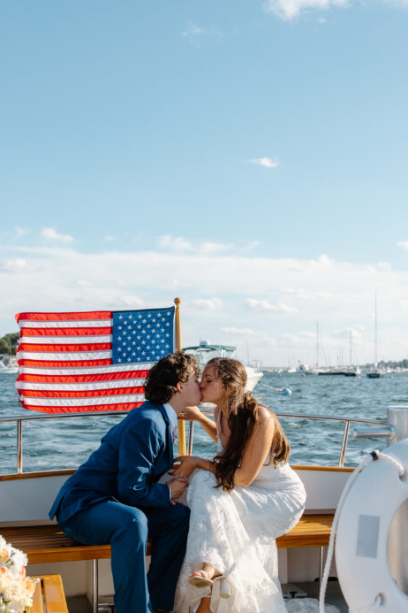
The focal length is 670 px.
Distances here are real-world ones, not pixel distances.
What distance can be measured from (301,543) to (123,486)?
111 centimetres

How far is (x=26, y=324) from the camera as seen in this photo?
5.42 meters

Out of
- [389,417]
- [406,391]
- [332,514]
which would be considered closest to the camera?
[389,417]

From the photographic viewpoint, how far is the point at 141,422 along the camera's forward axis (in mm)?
3251

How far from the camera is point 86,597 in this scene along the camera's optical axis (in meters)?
3.79

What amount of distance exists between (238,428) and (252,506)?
1.33ft

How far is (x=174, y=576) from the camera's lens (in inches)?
133

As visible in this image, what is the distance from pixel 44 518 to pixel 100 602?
652 mm

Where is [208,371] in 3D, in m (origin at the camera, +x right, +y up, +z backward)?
(0.03, -0.34, -3.48)

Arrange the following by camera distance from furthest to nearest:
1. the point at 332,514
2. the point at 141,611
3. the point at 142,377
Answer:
1. the point at 142,377
2. the point at 332,514
3. the point at 141,611

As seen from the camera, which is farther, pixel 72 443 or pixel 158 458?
pixel 72 443

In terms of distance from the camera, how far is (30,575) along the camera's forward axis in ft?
11.9

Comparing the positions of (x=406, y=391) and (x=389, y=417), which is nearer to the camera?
(x=389, y=417)

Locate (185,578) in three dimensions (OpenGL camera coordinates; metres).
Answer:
(-0.09, -1.38, -3.30)

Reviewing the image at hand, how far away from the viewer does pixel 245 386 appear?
3.54 metres

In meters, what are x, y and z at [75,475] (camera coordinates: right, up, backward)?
(-0.65, -0.85, -3.32)

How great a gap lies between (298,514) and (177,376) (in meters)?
0.99

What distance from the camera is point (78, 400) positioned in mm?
5351

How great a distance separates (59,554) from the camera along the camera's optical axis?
331 centimetres

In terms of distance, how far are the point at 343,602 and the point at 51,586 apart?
6.04 feet

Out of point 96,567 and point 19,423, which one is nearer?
point 96,567

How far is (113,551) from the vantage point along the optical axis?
3099mm

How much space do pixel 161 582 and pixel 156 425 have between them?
0.83 m
